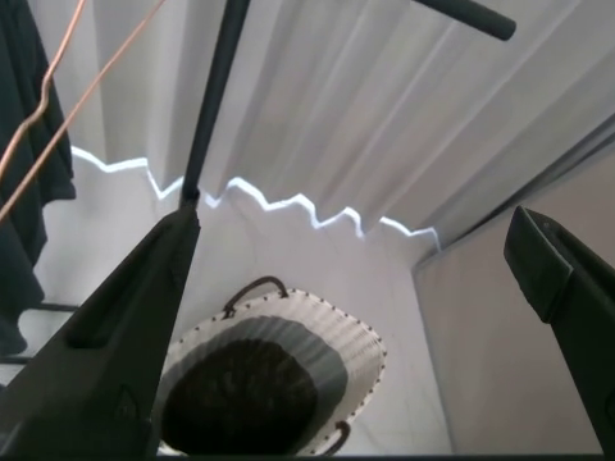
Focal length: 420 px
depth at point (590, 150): 1.21 m
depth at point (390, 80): 1.08 m
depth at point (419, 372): 1.42 m
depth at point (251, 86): 1.07 m
